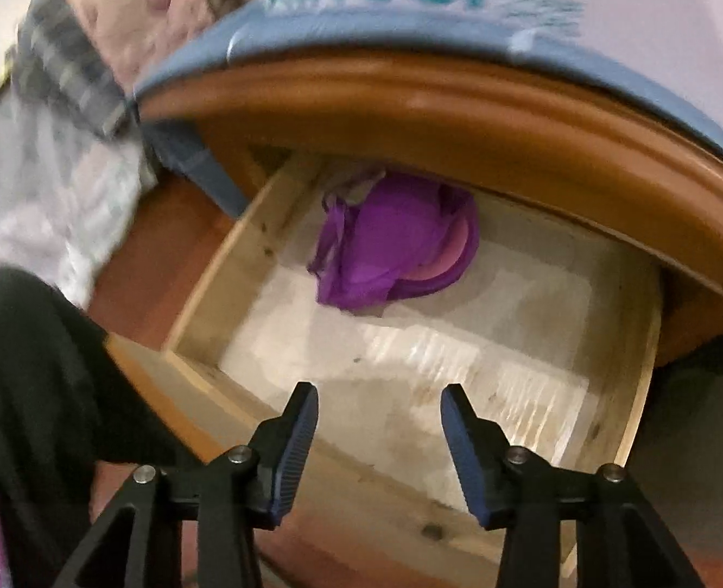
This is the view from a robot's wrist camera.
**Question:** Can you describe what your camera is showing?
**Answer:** My gripper is over an open wooden drawer that is empty except for a purple piece of underwear.

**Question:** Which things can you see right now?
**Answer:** A drawer, a purple bra, a covered tabletop, some fabric, dark trousers and gripper fingers.

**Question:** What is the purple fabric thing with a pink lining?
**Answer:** It looks like a bra.

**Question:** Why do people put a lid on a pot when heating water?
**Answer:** A lid keeps the heat in, so the water boils sooner.

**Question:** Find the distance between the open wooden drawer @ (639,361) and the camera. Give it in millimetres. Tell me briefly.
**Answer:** 171 millimetres, roughly.

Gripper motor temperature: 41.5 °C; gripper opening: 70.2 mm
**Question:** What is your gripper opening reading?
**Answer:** It reads 70.2 mm.

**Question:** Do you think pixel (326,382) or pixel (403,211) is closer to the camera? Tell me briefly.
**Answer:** Closer: pixel (403,211)

